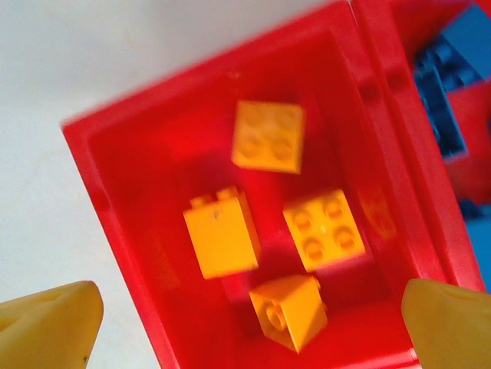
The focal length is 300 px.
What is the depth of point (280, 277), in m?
0.195
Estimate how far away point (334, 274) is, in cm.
19.0
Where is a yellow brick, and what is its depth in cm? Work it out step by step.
Pixel: (268, 136)
Edge pixels: (234, 133), (302, 139)
Apparent span = √((302 − 234)² + (139 − 133)²) = 68 px
Physical span ≈ 3.5 cm
Depth = focal length × physical span ÷ apparent span = 300 × 3.5 ÷ 68 = 15.4 cm
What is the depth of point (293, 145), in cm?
14.8
